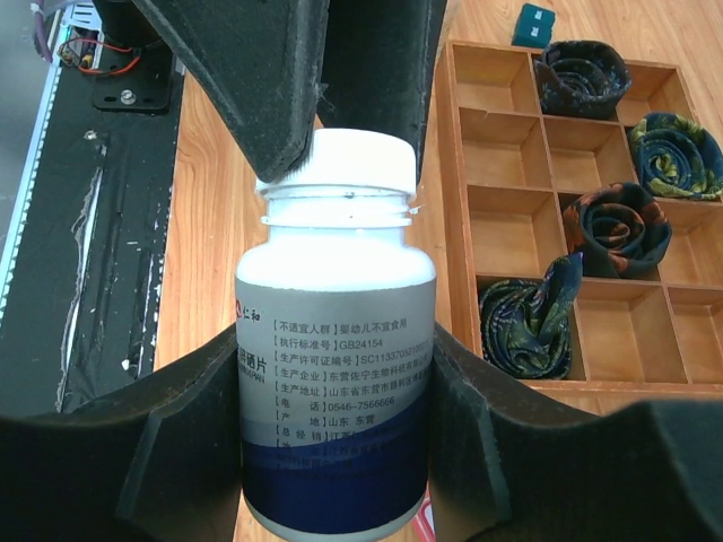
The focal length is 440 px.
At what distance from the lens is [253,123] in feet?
0.295

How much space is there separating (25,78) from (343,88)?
1.490 ft

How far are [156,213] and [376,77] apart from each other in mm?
326

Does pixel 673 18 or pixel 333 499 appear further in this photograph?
pixel 673 18

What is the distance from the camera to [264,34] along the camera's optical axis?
0.287 ft

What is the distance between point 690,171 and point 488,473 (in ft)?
1.601

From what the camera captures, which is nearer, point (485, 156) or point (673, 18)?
point (485, 156)

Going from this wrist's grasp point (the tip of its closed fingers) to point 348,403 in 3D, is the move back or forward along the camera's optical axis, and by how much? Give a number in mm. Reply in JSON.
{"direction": "back", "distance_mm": 58}

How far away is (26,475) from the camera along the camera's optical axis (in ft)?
0.153

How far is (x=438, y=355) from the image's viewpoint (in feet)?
0.350

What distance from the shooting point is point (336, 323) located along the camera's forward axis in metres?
0.088

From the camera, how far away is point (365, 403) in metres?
0.092

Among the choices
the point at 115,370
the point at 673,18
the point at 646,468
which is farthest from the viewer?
the point at 673,18

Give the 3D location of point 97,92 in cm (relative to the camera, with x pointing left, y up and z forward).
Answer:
(25.4, 17.1, 42.3)

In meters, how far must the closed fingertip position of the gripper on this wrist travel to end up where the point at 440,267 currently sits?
0.267

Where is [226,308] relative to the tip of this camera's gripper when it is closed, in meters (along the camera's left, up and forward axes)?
(0.103, -0.014, 0.217)

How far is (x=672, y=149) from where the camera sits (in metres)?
0.430

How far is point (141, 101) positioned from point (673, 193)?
507mm

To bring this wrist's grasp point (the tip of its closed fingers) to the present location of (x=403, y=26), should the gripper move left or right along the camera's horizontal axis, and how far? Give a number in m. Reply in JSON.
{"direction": "right", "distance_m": 0.019}

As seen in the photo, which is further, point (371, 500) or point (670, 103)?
point (670, 103)

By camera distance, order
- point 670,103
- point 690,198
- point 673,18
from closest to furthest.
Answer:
point 690,198 → point 670,103 → point 673,18

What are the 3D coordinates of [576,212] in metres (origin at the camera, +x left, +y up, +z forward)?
(-0.176, 0.045, 0.352)

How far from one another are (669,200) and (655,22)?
32.3cm

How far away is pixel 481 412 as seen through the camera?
0.070 meters

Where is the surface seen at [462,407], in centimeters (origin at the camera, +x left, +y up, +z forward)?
(-1.9, -2.6, 8.0)

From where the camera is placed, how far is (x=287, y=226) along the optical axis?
93 millimetres
